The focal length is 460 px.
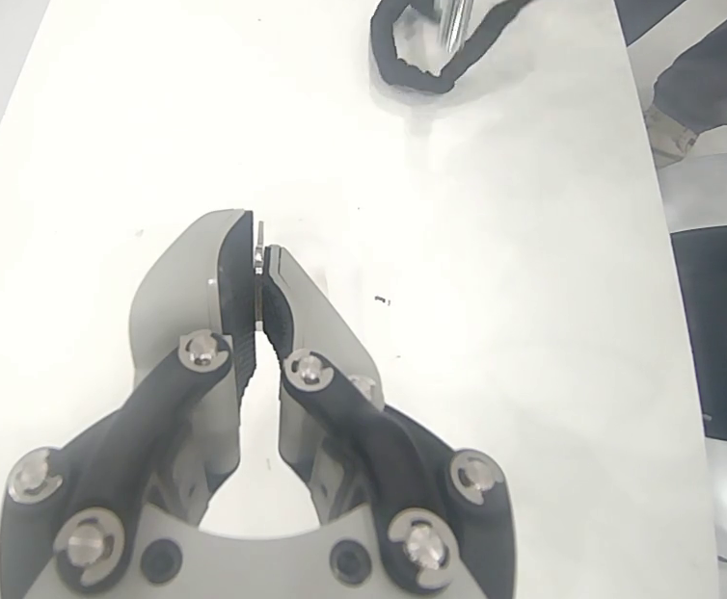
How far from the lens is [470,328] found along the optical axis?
36.0cm

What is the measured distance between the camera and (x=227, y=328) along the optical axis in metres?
0.107

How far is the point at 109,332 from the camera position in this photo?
341 mm

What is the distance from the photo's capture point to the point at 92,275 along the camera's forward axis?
0.352 meters

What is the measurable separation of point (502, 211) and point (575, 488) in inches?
7.82

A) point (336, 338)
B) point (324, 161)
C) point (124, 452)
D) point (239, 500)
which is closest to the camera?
point (124, 452)

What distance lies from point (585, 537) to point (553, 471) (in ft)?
0.135

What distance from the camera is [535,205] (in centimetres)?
39.0

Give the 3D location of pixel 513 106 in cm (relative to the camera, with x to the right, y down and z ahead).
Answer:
(13.0, -16.8, 41.6)

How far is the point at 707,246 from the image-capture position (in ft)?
2.485

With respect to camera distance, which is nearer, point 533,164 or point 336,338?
point 336,338

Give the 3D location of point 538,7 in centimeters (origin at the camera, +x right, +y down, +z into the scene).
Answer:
(17.0, -27.9, 44.8)

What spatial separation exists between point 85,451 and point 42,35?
554mm

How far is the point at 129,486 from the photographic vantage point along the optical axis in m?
0.069

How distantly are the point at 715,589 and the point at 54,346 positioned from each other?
0.478m

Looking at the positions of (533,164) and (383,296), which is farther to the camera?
(533,164)

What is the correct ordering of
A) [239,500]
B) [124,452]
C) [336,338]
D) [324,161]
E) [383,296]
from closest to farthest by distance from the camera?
[124,452]
[336,338]
[239,500]
[383,296]
[324,161]

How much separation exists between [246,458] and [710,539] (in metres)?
0.294

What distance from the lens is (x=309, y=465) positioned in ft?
0.308

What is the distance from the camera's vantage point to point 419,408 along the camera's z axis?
34.2 centimetres

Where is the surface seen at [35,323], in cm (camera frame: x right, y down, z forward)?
(-26.8, 2.3, 33.7)

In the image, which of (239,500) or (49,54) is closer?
(239,500)

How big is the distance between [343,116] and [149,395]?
374 mm
